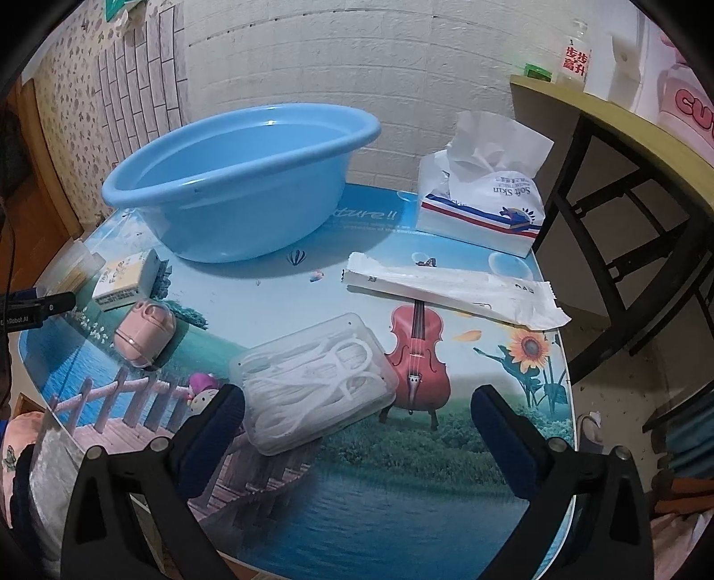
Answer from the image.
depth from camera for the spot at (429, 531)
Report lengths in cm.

about 9.8 centimetres

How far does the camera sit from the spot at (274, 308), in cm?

about 18.2 centimetres

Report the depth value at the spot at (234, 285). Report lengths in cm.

about 19.4 centimetres

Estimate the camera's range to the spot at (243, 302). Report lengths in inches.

about 7.2 inches

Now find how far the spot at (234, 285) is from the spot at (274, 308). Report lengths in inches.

about 1.7 inches

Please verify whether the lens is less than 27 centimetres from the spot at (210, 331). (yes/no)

yes

